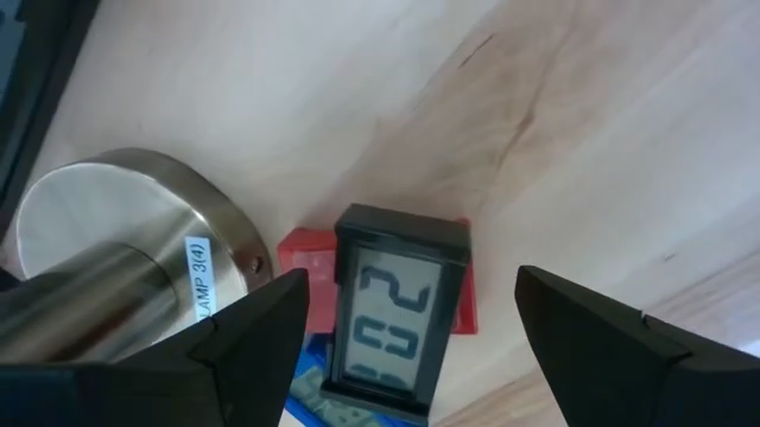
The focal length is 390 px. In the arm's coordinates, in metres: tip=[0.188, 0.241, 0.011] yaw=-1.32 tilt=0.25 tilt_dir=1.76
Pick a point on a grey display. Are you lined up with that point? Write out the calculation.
Grey display: at (390, 311)
Where the gripper would land: (418, 284)
Offset right in the picture ≈ -0.007 m
Offset up in the picture ≈ -0.006 m
Picture right, in the arm's axes = (cos(yaw), sin(yaw)) = (cos(-1.32), sin(-1.32)) = (0.248, -0.969)
Picture up, in the arm's axes = (-sin(yaw), cos(yaw)) = (0.969, 0.248)
Move = offset right × picture right + offset up × picture up = -0.007 × (0.248, -0.969) + (-0.006) × (0.969, 0.248) = (-0.008, 0.005) m
Target = tip + move = (0.188, 0.241) + (-0.008, 0.005) = (0.180, 0.246) m
Distance to move = √((-0.008)² + 0.005²) = 0.009 m
Lined up (within 0.02 m)? 0.009 < 0.02, so yes
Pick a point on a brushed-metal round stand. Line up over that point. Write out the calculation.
Brushed-metal round stand: at (113, 256)
Where the gripper would land: (418, 284)
Offset right in the picture ≈ -0.101 m
Offset up in the picture ≈ 0.000 m
Picture right, in the arm's axes = (cos(yaw), sin(yaw)) = (cos(-1.32), sin(-1.32)) = (0.248, -0.969)
Picture up, in the arm's axes = (-sin(yaw), cos(yaw)) = (0.969, 0.248)
Move = offset right × picture right + offset up × picture up = -0.101 × (0.248, -0.969) + 0.000 × (0.969, 0.248) = (-0.025, 0.098) m
Target = tip + move = (0.188, 0.241) + (-0.025, 0.098) = (0.163, 0.339) m
Distance to move = √((-0.025)² + 0.098²) = 0.101 m
Lined up before the move (within 0.02 m)? 0.101 ≥ 0.02, so no
